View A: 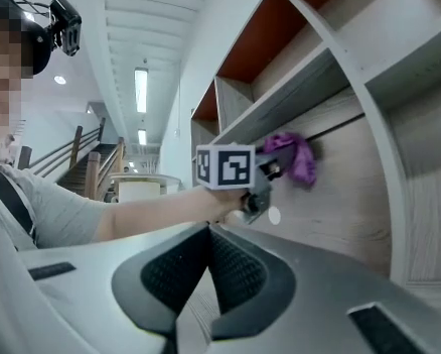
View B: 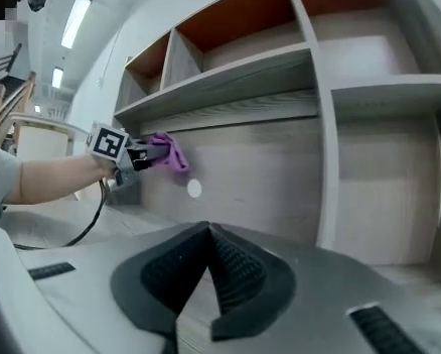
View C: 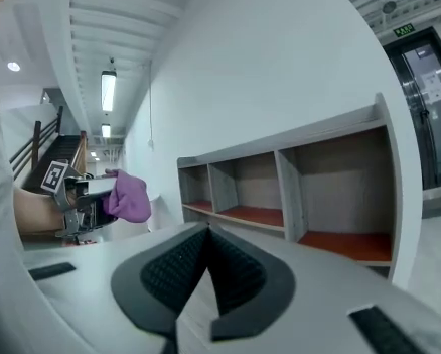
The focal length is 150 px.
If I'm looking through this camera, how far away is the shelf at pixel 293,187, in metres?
Approximately 0.41 m
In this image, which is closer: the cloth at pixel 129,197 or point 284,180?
The cloth at pixel 129,197
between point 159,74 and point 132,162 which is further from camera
Point 132,162
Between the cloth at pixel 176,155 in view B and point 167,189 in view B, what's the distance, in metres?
Approximately 0.14 m
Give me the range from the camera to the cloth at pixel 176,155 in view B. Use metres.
Approximately 0.38 m
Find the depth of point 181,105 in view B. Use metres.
Approximately 0.35 m
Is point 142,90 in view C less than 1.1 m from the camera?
No
